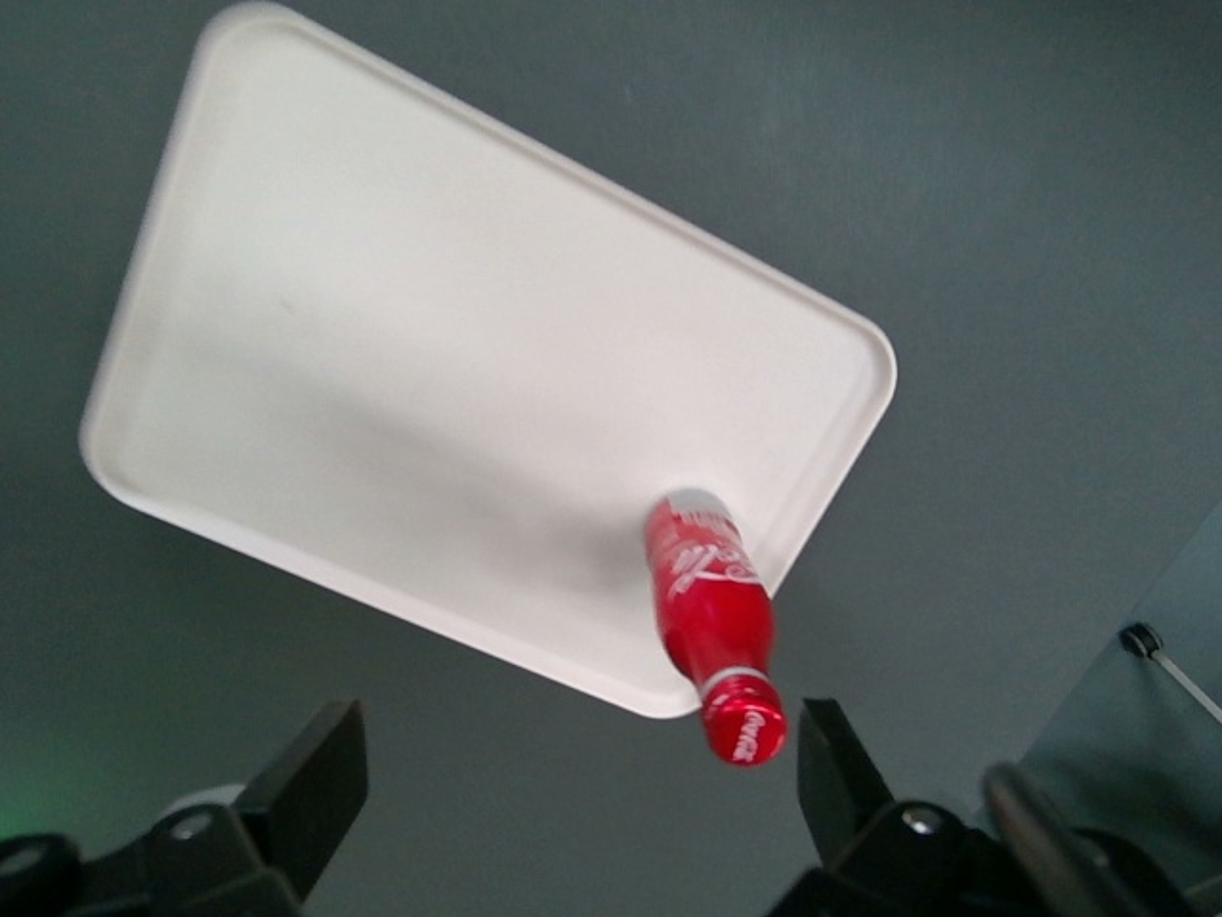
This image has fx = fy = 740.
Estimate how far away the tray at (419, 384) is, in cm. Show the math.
Real span ≈ 34.2 cm
Edge pixels: (142, 230), (821, 512)
Span in pixels = √((821 - 142)² + (512 - 230)²) = 735 px
Depth = focal length · real span / span in pixels = 740 · 34.2 / 735 = 34.4 cm
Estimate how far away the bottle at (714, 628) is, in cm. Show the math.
Real span ≈ 4.3 cm
Edge pixels: (667, 651), (769, 603)
Span in pixels = √((769 - 667)² + (651 - 603)²) = 113 px
Depth = focal length · real span / span in pixels = 740 · 4.3 / 113 = 28.2 cm
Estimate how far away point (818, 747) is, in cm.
11.7
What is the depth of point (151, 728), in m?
0.40
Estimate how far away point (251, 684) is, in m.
0.39
